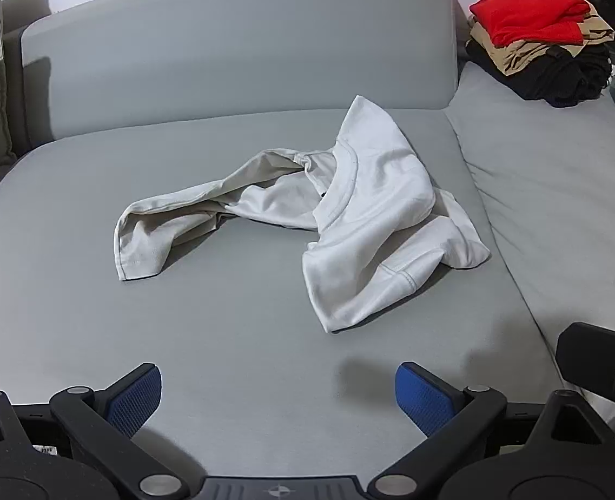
Operator: Give me the depth of the surface at x=304, y=381.
a: 18.0 centimeters
b: 11.3 centimeters
c: 28.6 centimeters
Robot: c: 28.6 centimeters
Operator: Can you measure the surface at x=304, y=381 to the surface at x=374, y=272?
a: 11.1 centimeters
b: 5.1 centimeters
Robot: a: 11.1 centimeters
Operator: I wonder if the surface at x=260, y=123 is further away from the camera than the surface at x=161, y=185.
a: No
b: Yes
Robot: b: Yes
Operator: How far back from the lens is the surface at x=180, y=245?
a: 14.5 centimeters
b: 41.2 centimeters
c: 24.4 centimeters
d: 8.6 centimeters
Robot: b: 41.2 centimeters
Operator: Which of these is closer to the viewer: the surface at x=374, y=272 or the surface at x=284, y=377?
a: the surface at x=284, y=377
b: the surface at x=374, y=272
Robot: a: the surface at x=284, y=377
Operator: Along the viewing direction, how far away is the surface at x=482, y=381?
a: 27.8 centimeters
b: 61.2 centimeters
Robot: a: 27.8 centimeters
